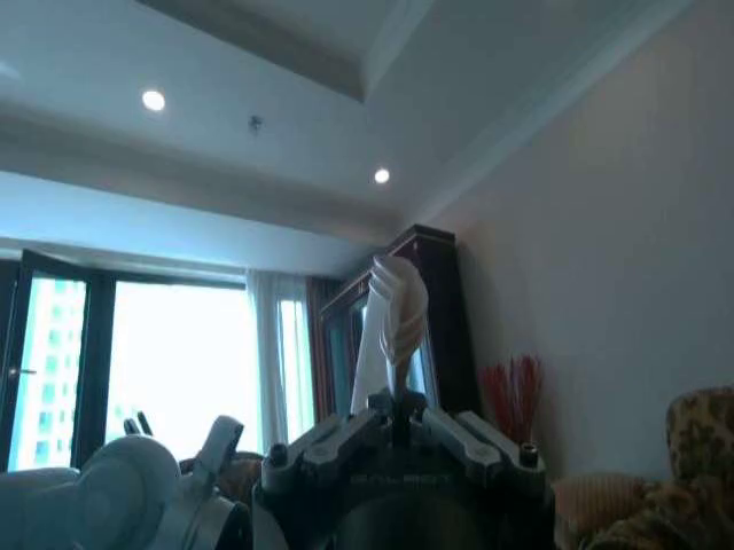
distance camera point x=122, y=127
A. 1.61 m
B. 3.51 m
C. 2.37 m
D. 1.09 m
C. 2.37 m
Give the depth of point x=294, y=257 relative to the camera.
A. 3.64 m
B. 6.83 m
C. 12.83 m
A. 3.64 m
Now determine: point x=548, y=434 or point x=489, y=190, which is farther from the camera?
A. point x=489, y=190
B. point x=548, y=434
A. point x=489, y=190
What's the depth to point x=686, y=336?
A. 0.92 m
B. 1.77 m
C. 3.41 m
D. 6.58 m
B. 1.77 m
